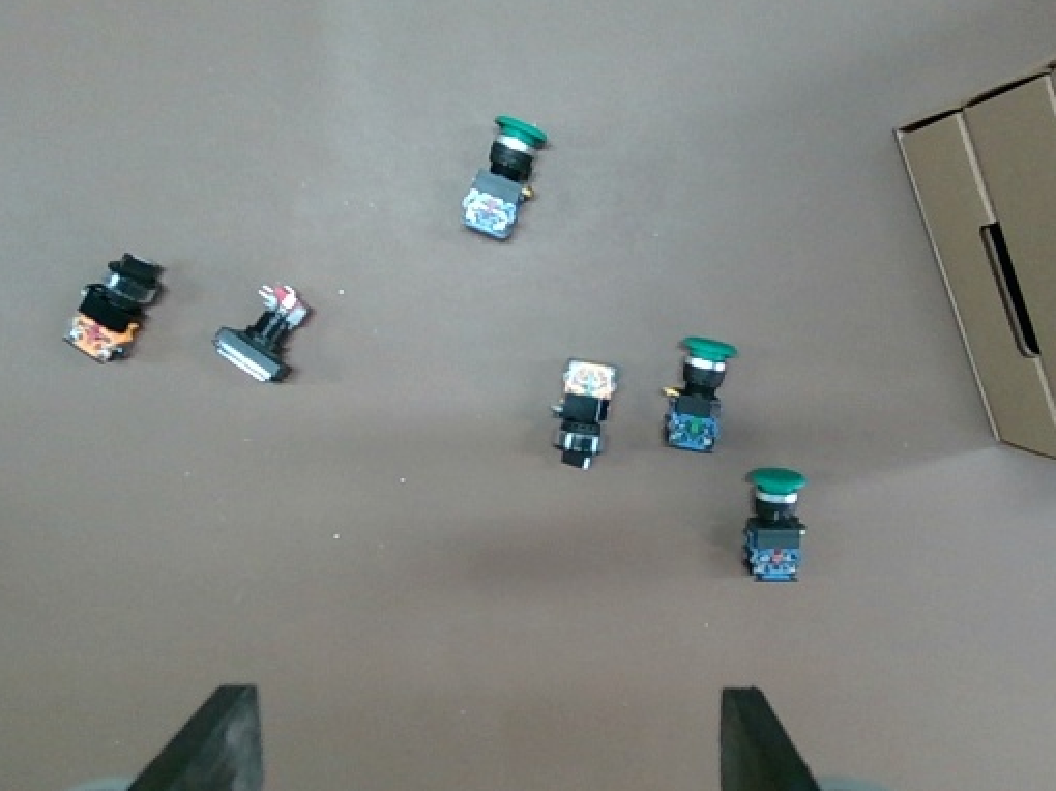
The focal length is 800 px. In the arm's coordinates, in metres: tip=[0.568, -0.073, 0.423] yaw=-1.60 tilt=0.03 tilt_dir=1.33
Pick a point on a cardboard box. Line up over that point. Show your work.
Cardboard box: pixel (1052, 179)
Going straight down, the gripper lands at: (529, 427)
Offset right in the picture ≈ 0.283 m
Offset up in the picture ≈ 0.150 m
Picture right, in the arm's axes = (cos(yaw), sin(yaw)) = (cos(-1.60), sin(-1.60)) = (-0.029, -1.000)
Picture up, in the arm's axes = (-sin(yaw), cos(yaw)) = (1.000, -0.029)
Move = offset right × picture right + offset up × picture up = 0.283 × (-0.029, -1.000) + 0.150 × (1.000, -0.029) = (0.142, -0.287) m
Target = tip + move = (0.568, -0.073) + (0.142, -0.287) = (0.710, -0.360) m
Distance to move = √(0.142² + (-0.287)²) = 0.320 m
Lined up already (within 0.02 m)? 0.320 ≥ 0.02, so no
